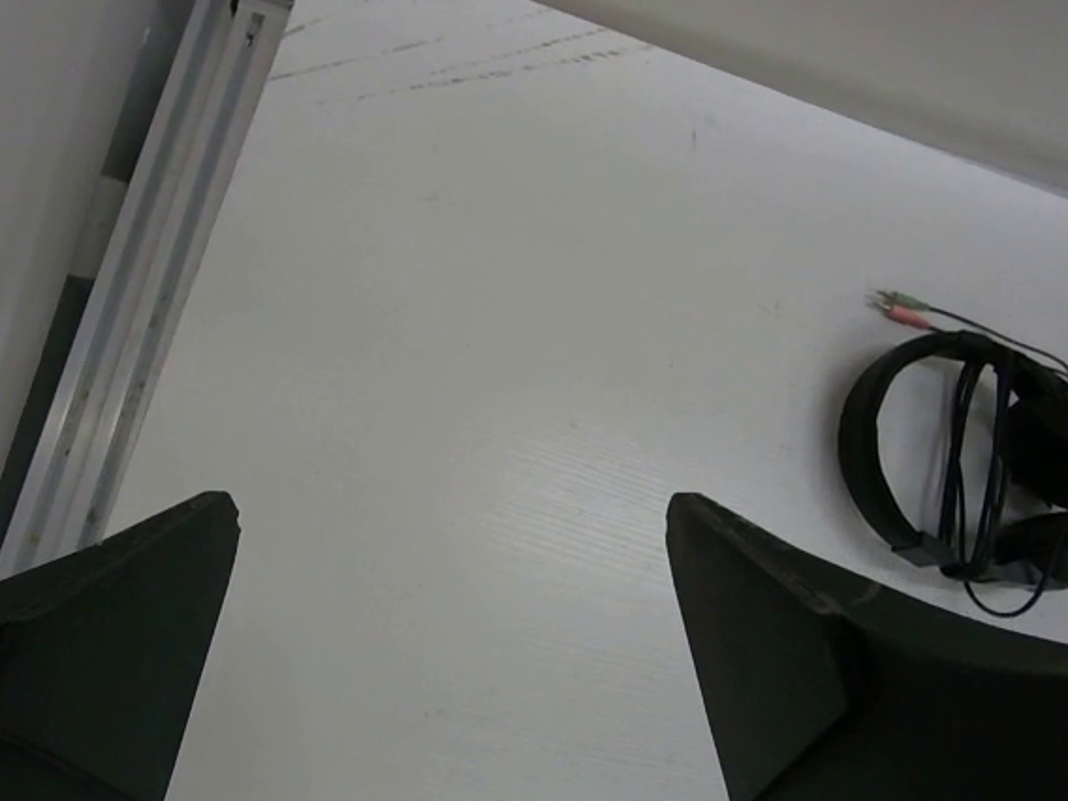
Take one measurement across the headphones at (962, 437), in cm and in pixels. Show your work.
Real span ≈ 16.7 cm
Opposite edges: (962, 331), (962, 580)
Span in the image = 580 - 331 = 249 px
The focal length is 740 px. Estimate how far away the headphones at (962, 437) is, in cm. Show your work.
Depth = focal length · real span / span in the image = 740 · 16.7 / 249 = 49.6 cm
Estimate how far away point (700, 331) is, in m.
0.50
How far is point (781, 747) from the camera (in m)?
0.10
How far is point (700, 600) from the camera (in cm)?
12.8
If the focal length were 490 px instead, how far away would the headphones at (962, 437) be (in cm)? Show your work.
Depth = focal length · real span / span in the image = 490 · 16.7 / 249 = 32.9 cm
